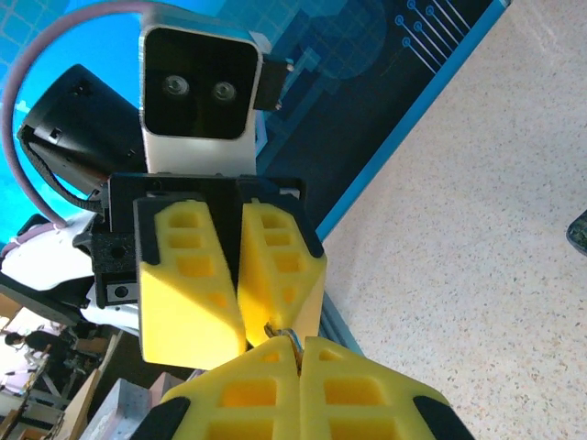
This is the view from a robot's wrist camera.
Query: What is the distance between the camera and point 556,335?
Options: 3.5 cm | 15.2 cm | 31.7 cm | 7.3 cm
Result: 31.7 cm
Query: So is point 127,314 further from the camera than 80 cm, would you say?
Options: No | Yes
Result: No
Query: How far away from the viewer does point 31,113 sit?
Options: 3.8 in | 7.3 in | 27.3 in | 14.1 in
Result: 7.3 in
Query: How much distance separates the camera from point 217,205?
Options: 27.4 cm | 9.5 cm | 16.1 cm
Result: 16.1 cm
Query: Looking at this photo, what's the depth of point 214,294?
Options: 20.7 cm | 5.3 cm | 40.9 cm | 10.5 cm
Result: 10.5 cm
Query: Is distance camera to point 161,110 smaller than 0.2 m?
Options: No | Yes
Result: Yes
